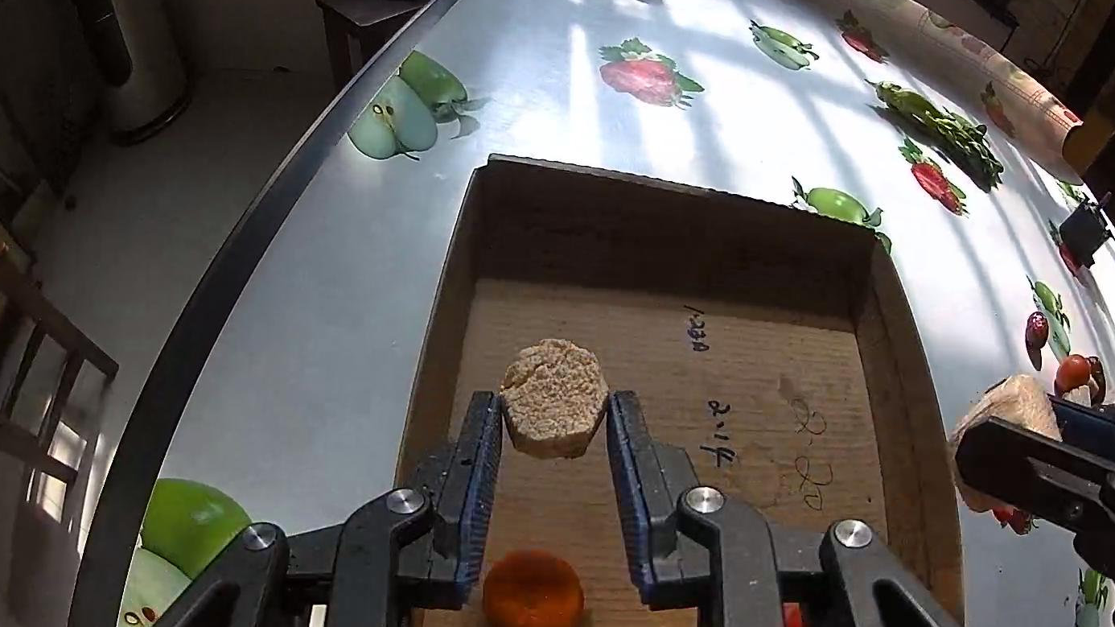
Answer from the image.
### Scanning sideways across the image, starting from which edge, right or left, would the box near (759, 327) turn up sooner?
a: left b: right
b

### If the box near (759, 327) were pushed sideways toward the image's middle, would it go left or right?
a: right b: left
b

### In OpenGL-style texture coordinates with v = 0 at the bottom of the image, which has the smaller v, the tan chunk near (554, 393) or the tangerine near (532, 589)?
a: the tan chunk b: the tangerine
b

